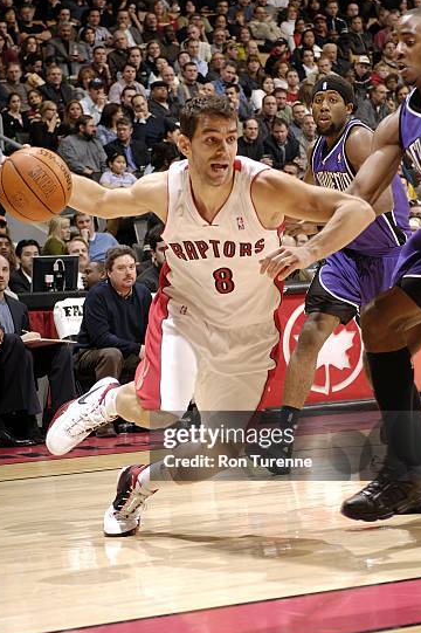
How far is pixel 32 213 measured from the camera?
4340 millimetres

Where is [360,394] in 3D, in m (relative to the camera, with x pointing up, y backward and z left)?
(-0.58, -8.27, -1.11)

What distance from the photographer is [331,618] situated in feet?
10.1

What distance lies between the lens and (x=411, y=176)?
13.1 meters

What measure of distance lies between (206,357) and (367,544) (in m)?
0.94

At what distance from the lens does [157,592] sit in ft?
11.4

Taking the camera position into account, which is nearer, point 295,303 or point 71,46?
point 295,303

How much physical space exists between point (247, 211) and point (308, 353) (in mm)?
1761

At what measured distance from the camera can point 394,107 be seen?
47.5 feet

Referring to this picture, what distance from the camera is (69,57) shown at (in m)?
13.2

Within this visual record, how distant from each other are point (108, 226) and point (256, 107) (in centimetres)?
386

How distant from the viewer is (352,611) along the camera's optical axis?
314cm

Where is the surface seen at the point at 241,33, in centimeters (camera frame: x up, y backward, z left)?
(394, -1560, -43)

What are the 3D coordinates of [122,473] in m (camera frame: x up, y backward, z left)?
(-0.63, -4.49, 0.36)

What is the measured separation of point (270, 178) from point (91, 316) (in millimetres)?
3787

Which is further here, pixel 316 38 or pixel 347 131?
pixel 316 38

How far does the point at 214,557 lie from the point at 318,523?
0.71m

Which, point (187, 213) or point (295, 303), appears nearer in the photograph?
point (187, 213)

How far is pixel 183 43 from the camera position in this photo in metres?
14.6

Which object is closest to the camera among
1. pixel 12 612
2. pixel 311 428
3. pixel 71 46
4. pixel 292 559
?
pixel 12 612

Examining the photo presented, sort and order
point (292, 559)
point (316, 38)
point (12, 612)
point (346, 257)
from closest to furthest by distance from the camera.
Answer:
point (12, 612)
point (292, 559)
point (346, 257)
point (316, 38)

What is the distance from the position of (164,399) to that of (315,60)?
12.4 m

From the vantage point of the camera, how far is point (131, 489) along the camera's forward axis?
4426mm
